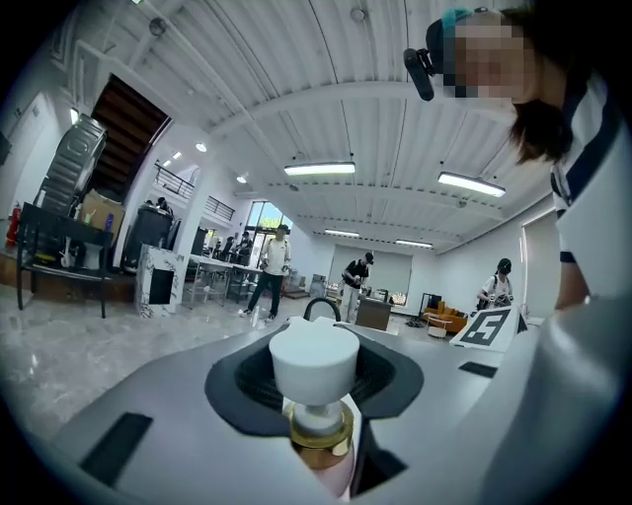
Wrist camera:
Prompt: depth of point column 424, row 179
(1) 1.28 m
(2) 2.07 m
(3) 0.79 m
Response: (2) 2.07 m

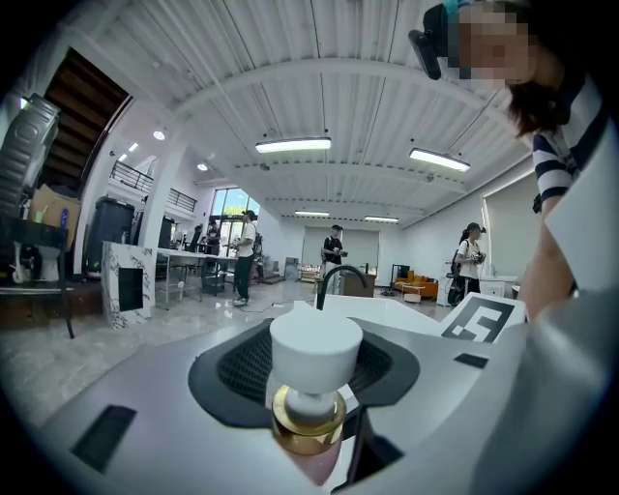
Prompt: depth of point column 382, row 141
(1) 3.12 m
(2) 1.94 m
Response: (2) 1.94 m

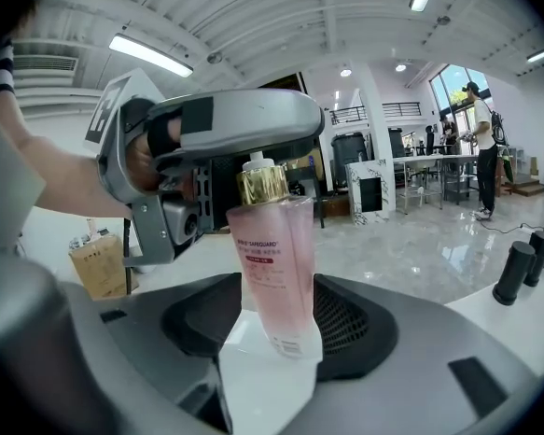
Prompt: depth of point column 344, row 190
(1) 2.24 m
(2) 3.81 m
Response: (1) 2.24 m

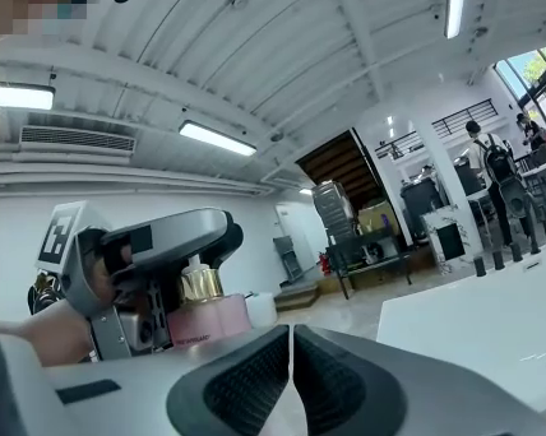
Prompt: depth of point column 161, row 151
(1) 1.68 m
(2) 2.55 m
Response: (2) 2.55 m

